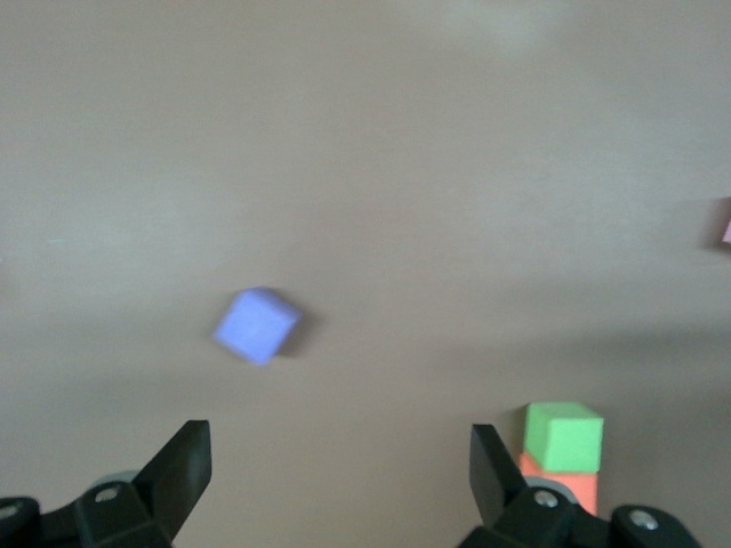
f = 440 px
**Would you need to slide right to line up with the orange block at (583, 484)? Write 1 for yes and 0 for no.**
1

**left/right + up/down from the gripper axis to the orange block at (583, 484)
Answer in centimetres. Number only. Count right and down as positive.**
(24.1, 18.7)

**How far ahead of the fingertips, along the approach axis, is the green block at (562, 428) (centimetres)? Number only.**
29.4

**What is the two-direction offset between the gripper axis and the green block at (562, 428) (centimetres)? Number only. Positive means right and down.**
(21.5, 12.3)

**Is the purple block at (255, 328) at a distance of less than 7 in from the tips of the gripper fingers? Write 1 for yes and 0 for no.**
0

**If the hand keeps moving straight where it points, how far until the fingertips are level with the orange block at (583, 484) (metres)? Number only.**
0.295

